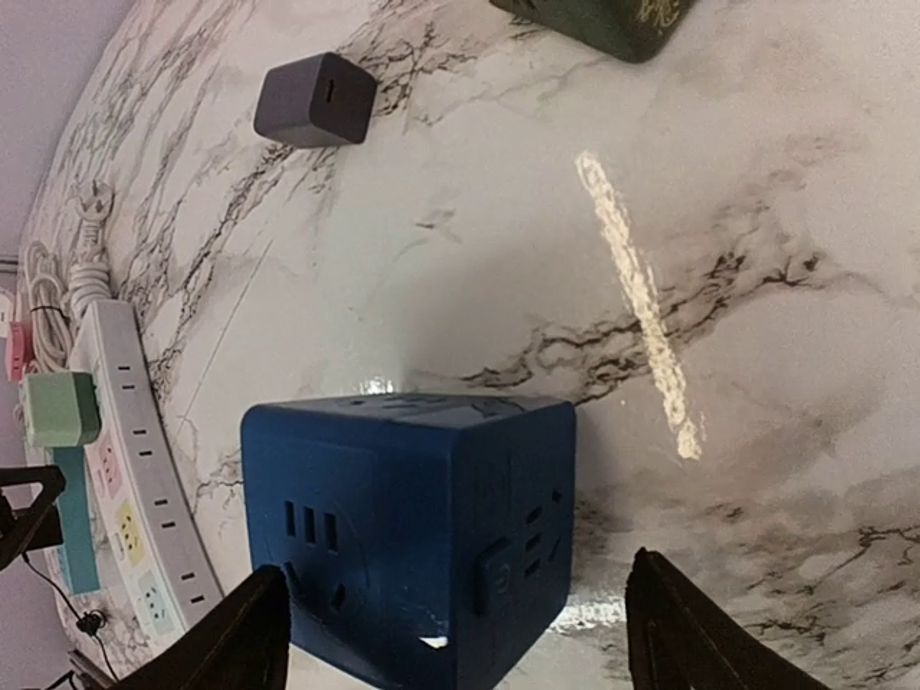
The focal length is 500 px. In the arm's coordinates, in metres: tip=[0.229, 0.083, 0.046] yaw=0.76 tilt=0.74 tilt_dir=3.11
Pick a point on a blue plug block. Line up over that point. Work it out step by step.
Blue plug block: pixel (410, 513)
Spot straight below the gripper: (453, 592)
Gap right in the image ≈ 0.001 m
Gap up in the image ≈ 0.021 m
Image right, in the arm's axes = (cos(yaw), sin(yaw)) = (cos(0.76), sin(0.76)) = (0.725, 0.689)
Image up, in the arm's axes = (-sin(yaw), cos(yaw)) = (-0.689, 0.725)
Move = gap right · image right + gap up · image up = 0.001 · (0.725, 0.689) + 0.021 · (-0.689, 0.725) = (-0.014, 0.016) m
Target = tip + move = (0.229, 0.083) + (-0.014, 0.016) = (0.215, 0.099) m
Length of the move = √((-0.014)² + 0.016²) = 0.021 m
Lined up before moving (within 0.02 m)? 0.021 ≥ 0.02, so no
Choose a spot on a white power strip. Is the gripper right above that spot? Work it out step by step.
White power strip: pixel (170, 582)
Spot straight below the gripper: (453, 592)
Gap right in the image ≈ -0.179 m
Gap up in the image ≈ -0.063 m, after correcting for the viewing angle (in raw pixels, the point is above the landing spot)
Image right, in the arm's axes = (cos(yaw), sin(yaw)) = (cos(0.76), sin(0.76)) = (0.725, 0.689)
Image up, in the arm's axes = (-sin(yaw), cos(yaw)) = (-0.689, 0.725)
Move = gap right · image right + gap up · image up = -0.179 · (0.725, 0.689) + (-0.063) · (-0.689, 0.725) = (-0.086, -0.169) m
Target = tip + move = (0.229, 0.083) + (-0.086, -0.169) = (0.143, -0.086) m
Length of the move = √((-0.086)² + (-0.169)²) = 0.190 m
Lined up (within 0.02 m)? 0.190 ≥ 0.02, so no
